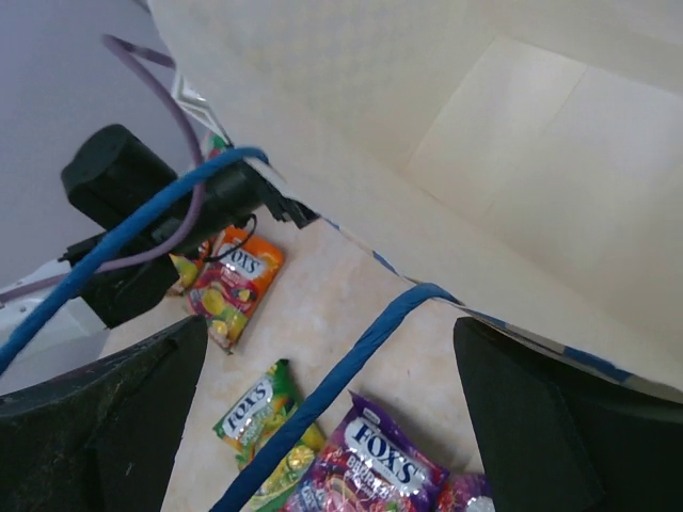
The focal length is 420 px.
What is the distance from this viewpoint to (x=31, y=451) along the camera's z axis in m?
0.063

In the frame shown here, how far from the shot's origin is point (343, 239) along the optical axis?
21.98 inches

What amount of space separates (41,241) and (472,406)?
81.2cm

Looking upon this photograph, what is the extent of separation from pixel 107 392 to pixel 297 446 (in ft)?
1.418

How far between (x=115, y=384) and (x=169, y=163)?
83.0cm

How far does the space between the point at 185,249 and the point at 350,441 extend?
257mm

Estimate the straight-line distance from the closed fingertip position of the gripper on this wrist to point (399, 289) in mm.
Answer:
353

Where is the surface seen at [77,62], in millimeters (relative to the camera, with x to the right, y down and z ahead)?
(-430, -321, 673)

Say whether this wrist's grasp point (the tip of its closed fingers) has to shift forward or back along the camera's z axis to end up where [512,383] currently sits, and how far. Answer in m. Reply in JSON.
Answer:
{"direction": "back", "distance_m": 0.048}

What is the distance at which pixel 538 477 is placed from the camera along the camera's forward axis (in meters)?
0.089

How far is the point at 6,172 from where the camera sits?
652 millimetres

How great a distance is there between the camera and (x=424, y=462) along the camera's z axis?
39.6cm

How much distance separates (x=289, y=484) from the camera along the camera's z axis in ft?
1.528

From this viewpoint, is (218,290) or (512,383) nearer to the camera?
(512,383)

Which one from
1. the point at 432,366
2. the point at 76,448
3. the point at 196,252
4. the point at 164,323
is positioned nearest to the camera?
the point at 76,448

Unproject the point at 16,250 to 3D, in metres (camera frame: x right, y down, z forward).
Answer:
(-0.545, -0.016, 0.693)

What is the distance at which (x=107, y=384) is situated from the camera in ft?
0.275

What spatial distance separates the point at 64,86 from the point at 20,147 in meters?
0.120

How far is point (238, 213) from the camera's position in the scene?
1.222 ft

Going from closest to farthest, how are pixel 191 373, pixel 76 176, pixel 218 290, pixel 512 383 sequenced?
pixel 512 383, pixel 191 373, pixel 76 176, pixel 218 290

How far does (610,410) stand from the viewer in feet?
0.216

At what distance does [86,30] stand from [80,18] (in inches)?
0.67

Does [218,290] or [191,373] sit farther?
[218,290]

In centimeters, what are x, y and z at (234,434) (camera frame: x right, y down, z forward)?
(-13.5, 22.2, 52.6)

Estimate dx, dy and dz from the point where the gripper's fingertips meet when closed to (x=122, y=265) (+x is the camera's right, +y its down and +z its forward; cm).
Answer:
(-18.0, -1.6, 19.9)

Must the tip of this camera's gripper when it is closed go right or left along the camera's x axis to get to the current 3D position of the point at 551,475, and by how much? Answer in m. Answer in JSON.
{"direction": "right", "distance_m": 0.046}

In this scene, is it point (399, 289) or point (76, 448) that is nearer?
point (76, 448)
